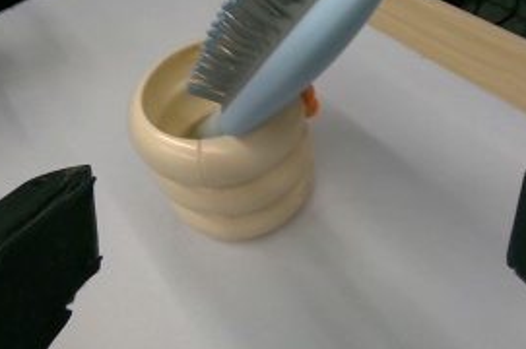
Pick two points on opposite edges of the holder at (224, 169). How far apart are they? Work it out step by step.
Physical span ≈ 12.2 cm
Edges: (132, 98), (306, 197)
Apparent span = √((306 − 132)² + (197 − 98)²) = 200 px
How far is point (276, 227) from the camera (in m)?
0.282
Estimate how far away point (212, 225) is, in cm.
26.1
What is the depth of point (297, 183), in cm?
25.7
